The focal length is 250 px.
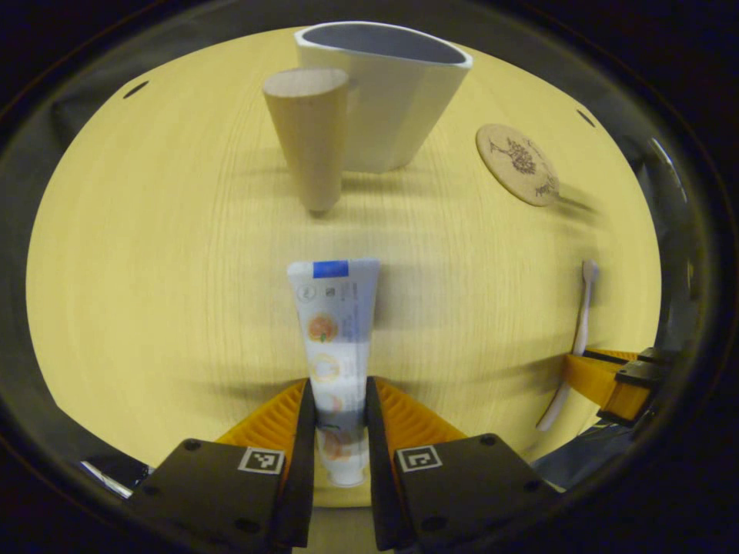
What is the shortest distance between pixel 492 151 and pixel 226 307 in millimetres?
241

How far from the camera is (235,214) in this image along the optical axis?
0.455 ft

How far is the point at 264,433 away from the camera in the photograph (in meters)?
0.08

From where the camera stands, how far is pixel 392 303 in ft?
0.48

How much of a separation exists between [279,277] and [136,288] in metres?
0.12

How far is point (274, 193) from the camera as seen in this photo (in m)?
0.14

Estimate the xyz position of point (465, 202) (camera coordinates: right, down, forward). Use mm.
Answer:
(68, -58, 156)

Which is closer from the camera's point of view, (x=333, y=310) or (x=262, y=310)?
(x=333, y=310)

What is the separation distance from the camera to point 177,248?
132 mm

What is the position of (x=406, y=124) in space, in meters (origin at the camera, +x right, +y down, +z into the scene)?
(0.021, -0.087, 0.101)

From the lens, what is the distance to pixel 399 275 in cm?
14.8

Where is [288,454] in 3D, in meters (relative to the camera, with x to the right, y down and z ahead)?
(-0.027, 0.075, 0.065)

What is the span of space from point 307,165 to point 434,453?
5.23 inches

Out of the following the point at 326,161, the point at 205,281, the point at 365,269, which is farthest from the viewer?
the point at 205,281

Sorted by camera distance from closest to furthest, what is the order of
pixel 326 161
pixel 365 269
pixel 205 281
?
pixel 326 161, pixel 365 269, pixel 205 281

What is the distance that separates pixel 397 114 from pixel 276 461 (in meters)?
0.17

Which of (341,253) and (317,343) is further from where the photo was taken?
(341,253)

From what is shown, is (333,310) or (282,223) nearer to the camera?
(333,310)

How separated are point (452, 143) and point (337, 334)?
177 mm

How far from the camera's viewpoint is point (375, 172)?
0.498 feet

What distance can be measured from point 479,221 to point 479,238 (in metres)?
0.01

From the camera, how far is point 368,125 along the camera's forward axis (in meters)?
0.10

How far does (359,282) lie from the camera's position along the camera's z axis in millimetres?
110
